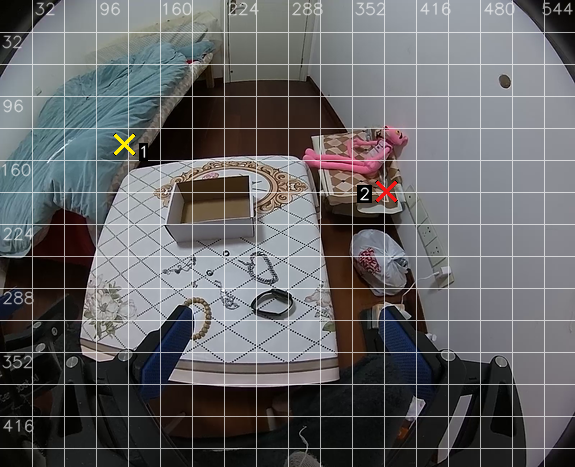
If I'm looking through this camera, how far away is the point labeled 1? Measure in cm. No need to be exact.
54 centimetres
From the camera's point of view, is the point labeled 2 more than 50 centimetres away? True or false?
True
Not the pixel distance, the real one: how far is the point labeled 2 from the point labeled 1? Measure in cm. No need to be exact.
105 centimetres
